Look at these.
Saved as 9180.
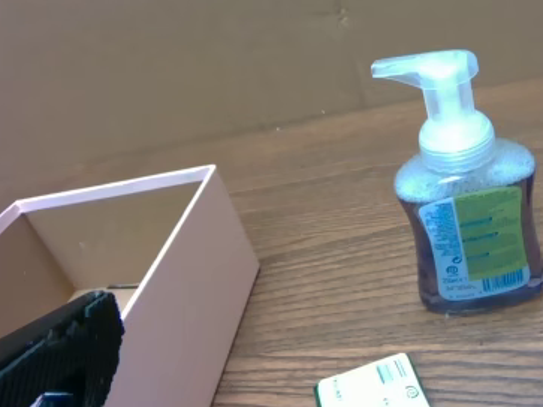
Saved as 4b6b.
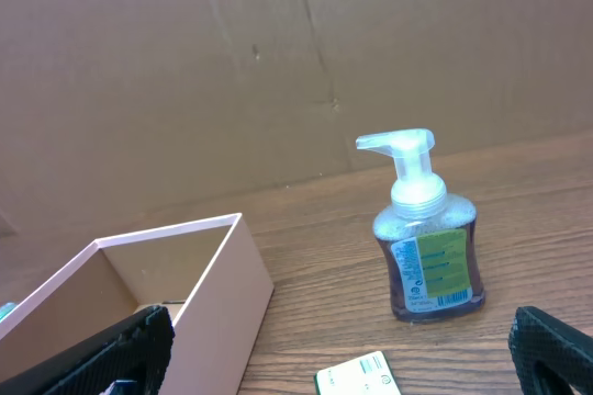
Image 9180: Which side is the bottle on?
Right
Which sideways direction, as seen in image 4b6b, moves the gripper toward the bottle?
Right
